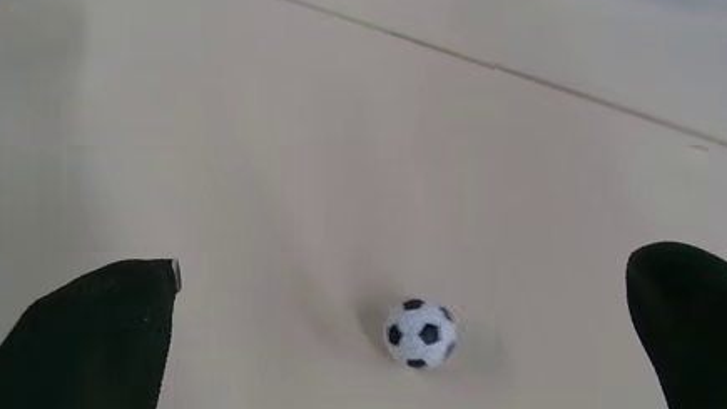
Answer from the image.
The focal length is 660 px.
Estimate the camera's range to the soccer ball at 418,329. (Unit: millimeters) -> 203 mm
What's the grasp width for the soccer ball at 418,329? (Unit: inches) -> 0.9 in
